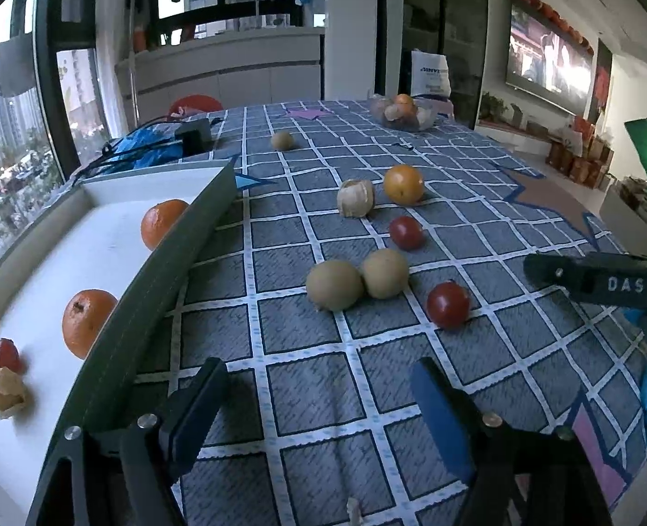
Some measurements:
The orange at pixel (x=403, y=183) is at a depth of 21.2 cm.
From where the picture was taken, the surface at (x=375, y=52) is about 124.8 cm away.
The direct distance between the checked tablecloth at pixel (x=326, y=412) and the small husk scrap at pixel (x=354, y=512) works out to 4.3 cm.
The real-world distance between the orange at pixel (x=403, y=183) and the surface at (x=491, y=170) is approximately 20.3 cm.
